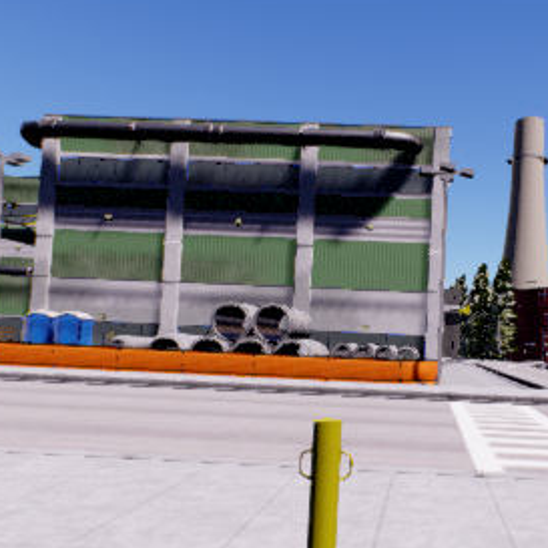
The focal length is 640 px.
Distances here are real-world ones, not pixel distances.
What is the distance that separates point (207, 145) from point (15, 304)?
1521cm

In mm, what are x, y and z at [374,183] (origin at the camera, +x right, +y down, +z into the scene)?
(6308, -5442, 38867)

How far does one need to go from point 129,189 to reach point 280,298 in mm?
11499

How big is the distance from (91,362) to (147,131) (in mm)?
15347

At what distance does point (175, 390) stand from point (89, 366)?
8418 mm

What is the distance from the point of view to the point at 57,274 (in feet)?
141

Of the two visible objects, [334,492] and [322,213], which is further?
[322,213]

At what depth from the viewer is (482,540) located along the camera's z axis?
5.50 metres

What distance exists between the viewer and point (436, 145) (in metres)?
37.9

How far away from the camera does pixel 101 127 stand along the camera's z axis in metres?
41.3

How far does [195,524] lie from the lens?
6.17 metres

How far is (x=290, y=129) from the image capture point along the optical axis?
38633mm

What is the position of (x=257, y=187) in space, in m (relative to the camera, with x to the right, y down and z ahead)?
(-0.60, -5.17, 40.45)

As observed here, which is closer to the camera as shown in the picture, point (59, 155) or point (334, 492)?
point (334, 492)

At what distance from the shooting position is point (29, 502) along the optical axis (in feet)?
23.1

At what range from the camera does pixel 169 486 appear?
775 centimetres

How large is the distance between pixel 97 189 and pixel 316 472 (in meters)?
40.3

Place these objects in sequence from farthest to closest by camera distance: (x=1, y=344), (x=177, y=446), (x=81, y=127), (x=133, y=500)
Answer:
(x=81, y=127) > (x=1, y=344) > (x=177, y=446) > (x=133, y=500)

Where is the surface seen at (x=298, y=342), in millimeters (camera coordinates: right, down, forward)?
(1417, 3440, 32256)

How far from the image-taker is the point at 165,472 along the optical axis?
8558 millimetres

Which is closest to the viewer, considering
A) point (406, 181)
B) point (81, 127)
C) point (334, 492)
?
point (334, 492)

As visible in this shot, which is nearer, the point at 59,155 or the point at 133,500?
the point at 133,500

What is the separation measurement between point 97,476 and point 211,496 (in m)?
1.78
